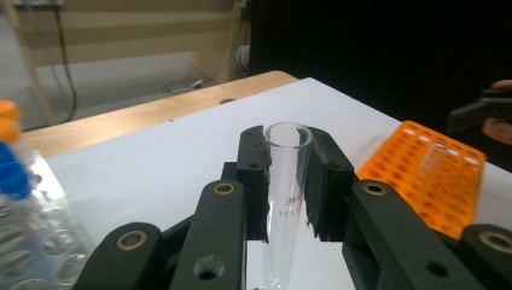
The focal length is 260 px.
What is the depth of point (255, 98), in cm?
53.7
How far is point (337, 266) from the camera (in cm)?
27.0
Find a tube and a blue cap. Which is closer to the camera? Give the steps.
Tube: at (289, 135), depth ≈ 10.0 cm
Blue cap: at (15, 180), depth ≈ 14.4 cm
Depths: 10.0 < 14.4
Closer to the camera: tube
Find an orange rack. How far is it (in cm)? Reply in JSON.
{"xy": [431, 166], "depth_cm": 35.5}
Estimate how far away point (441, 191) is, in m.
0.32
